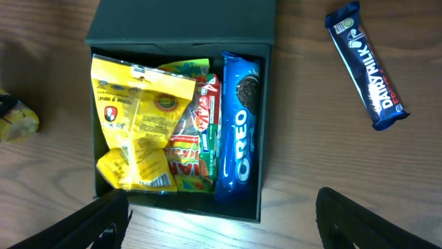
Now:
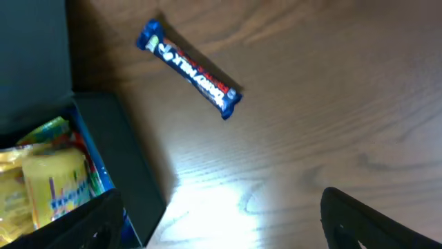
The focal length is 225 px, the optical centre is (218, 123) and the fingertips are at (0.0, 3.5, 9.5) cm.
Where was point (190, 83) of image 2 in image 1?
[351, 79]
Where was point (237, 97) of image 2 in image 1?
[402, 114]
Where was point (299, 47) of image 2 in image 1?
out of view
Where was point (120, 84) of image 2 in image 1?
[278, 52]
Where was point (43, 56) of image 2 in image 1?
out of view
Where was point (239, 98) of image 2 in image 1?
[405, 116]
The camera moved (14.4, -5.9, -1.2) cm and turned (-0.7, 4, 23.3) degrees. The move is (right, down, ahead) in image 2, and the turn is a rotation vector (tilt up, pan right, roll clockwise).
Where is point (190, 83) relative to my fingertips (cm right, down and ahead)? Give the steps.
Same point in image 1: (351, 79)
Lens distortion: small
With the camera's turn undone = (351, 79) rotated by (0.7, -4, -23.3) degrees = (304, 33)
Shift in x = 304 - 190 = 114 px
Pixels from centre = 304 - 218 = 86 px
Depth = (focal length × move right - pixels from centre × move ahead) / shift = (225 × 14.4 - 86 × (-1.2)) / 114 = (3240 - (-103.2)) / 114 = 3343.2 / 114 = 29.3 cm
Right of the camera = (x - centre x) × depth / focal length = (190 - 218) × 29.3 / 225 = -3.6 cm
Down from the camera = (y - centre y) × depth / focal length = (83 - 123) × 29.3 / 225 = -5.2 cm
Offset = (right, down, depth) - fingertips = (-3.6, -5.2, 29.3) - (0.0, 3.5, 9.5) = (-3.6, -8.7, 19.8) cm
Would the fingertips close on that exact spot? no
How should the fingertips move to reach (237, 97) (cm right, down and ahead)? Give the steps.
Same point in image 1: (402, 114)
Lens distortion: small
With the camera's turn undone = (402, 114) rotated by (0.7, -4, -23.3) degrees = (360, 46)
Shift in x = 360 - 237 = 123 px
Pixels from centre = 360 - 218 = 142 px
Depth = (focal length × move right - pixels from centre × move ahead) / shift = (225 × 14.4 - 142 × (-1.2)) / 123 = (3240 - (-170.4)) / 123 = 3410.4 / 123 = 27.7 cm
Right of the camera = (x - centre x) × depth / focal length = (237 - 218) × 27.7 / 225 = 2.3 cm
Down from the camera = (y - centre y) × depth / focal length = (97 - 123) × 27.7 / 225 = -3.2 cm
Offset = (right, down, depth) - fingertips = (2.3, -3.2, 27.7) - (0.0, 3.5, 9.5) = (2.3, -6.7, 18.2) cm
Would the fingertips close on that exact spot? no
